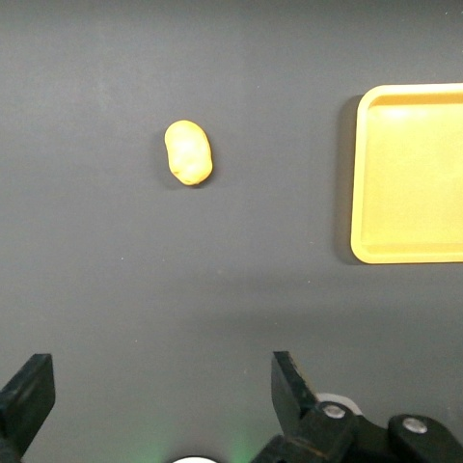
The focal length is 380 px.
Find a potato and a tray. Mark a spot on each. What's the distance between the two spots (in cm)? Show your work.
Potato: pixel (189, 152), depth ~ 53.0 cm
Tray: pixel (426, 173), depth ~ 57.3 cm
Difference across the image ~ 36.8 cm
Depth difference = 57.3 - 53.0 = 4.3 cm
Straight-line distance = sqrt(difference across the image**2 + depth difference**2) = sqrt(36.8**2 + 4.3**2) = 37.1 cm
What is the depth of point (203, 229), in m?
0.598
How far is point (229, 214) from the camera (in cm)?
59.3
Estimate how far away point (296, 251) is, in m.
0.601
